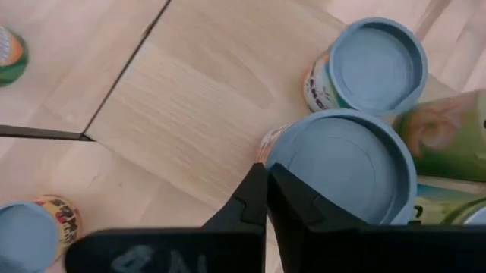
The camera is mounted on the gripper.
the green can at (14, 52) from gripper fingertips: 0.265 m.
